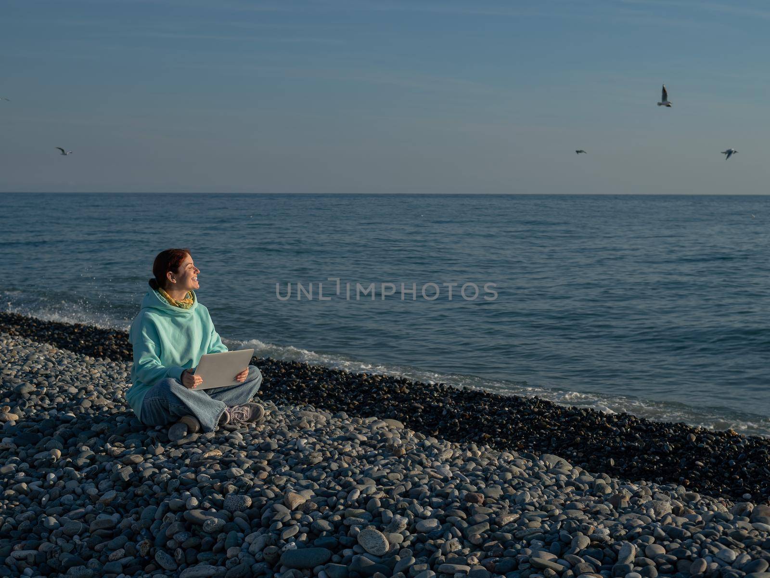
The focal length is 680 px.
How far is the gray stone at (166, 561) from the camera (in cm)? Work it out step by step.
Endpoints: (155, 552), (175, 570)
True size ~ 17.6 cm
Apparent size = sqrt((175 - 155)**2 + (570 - 552)**2) = 27 px
Distance from the camera = focal length * true size / apparent size = 680 * 17.6 / 27 = 443.3 cm
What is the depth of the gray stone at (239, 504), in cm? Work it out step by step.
Endpoints: (223, 502), (251, 504)
True size ~ 20.0 cm
Apparent size = sqrt((251 - 223)**2 + (504 - 502)**2) = 28 px
Distance from the camera = focal length * true size / apparent size = 680 * 20.0 / 28 = 485.7 cm
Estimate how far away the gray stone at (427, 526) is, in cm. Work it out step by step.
Endpoints: (415, 528), (440, 523)
True size ~ 16.8 cm
Apparent size = sqrt((440 - 415)**2 + (528 - 523)**2) = 25 px
Distance from the camera = focal length * true size / apparent size = 680 * 16.8 / 25 = 457.0 cm
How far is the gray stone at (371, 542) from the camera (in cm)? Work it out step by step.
Endpoints: (358, 542), (388, 542)
True size ~ 19.4 cm
Apparent size = 388 - 358 = 30 px
Distance from the camera = focal length * true size / apparent size = 680 * 19.4 / 30 = 439.7 cm
